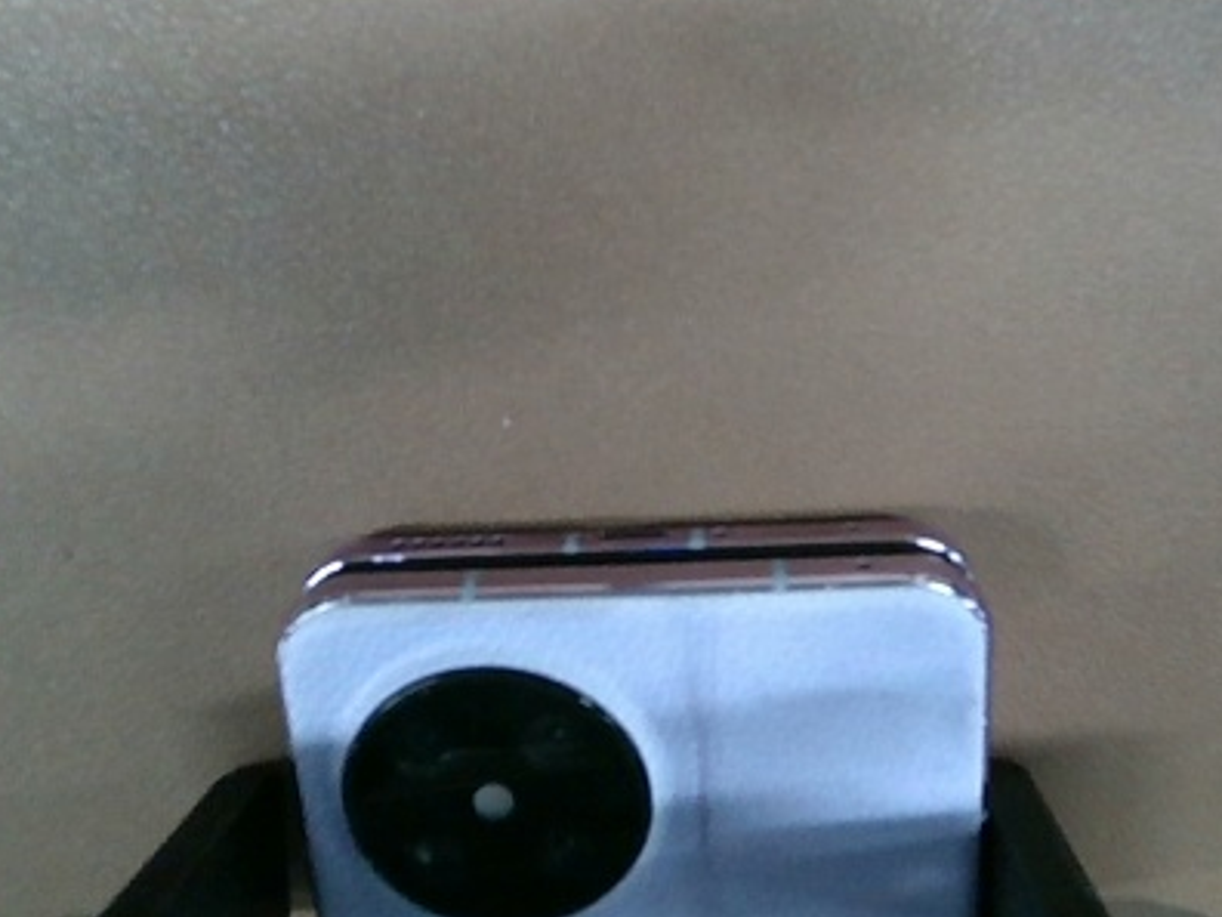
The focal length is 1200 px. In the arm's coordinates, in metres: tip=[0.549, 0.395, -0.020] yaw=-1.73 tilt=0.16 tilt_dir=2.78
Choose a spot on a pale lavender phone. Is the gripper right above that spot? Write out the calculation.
Pale lavender phone: pixel (637, 801)
Going straight down, the gripper lands at: (626, 788)
Gap right in the image ≈ 0.005 m
Gap up in the image ≈ 0.023 m
Image right, in the arm's axes = (cos(yaw), sin(yaw)) = (cos(-1.73), sin(-1.73)) = (-0.159, -0.987)
Image up, in the arm's axes = (-sin(yaw), cos(yaw)) = (0.987, -0.159)
Move = gap right × image right + gap up × image up = 0.005 × (-0.159, -0.987) + 0.023 × (0.987, -0.159) = (0.022, -0.009) m
Target = tip + move = (0.549, 0.395) + (0.022, -0.009) = (0.571, 0.386) m
Distance to move = √(0.022² + (-0.009)²) = 0.024 m
Lined up (within 0.02 m)? 0.024 ≥ 0.02, so no
